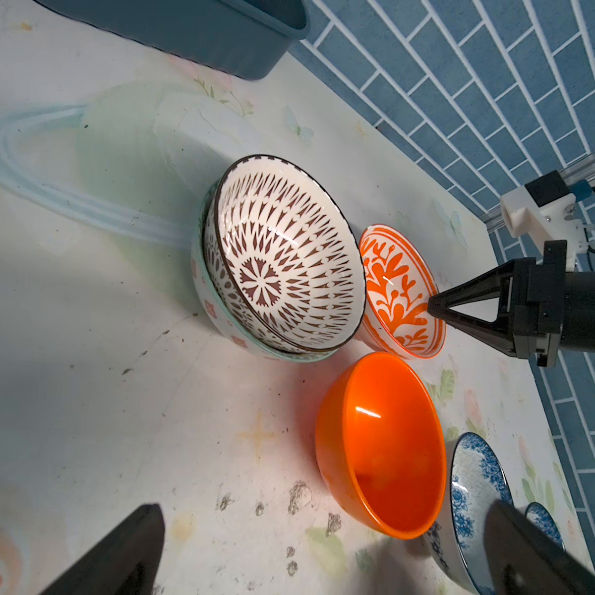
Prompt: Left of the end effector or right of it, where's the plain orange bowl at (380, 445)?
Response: right

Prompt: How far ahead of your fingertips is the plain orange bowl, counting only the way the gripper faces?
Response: 13.2 cm

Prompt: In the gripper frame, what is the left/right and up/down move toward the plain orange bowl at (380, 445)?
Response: 4.6 cm to the right, 11.6 cm down

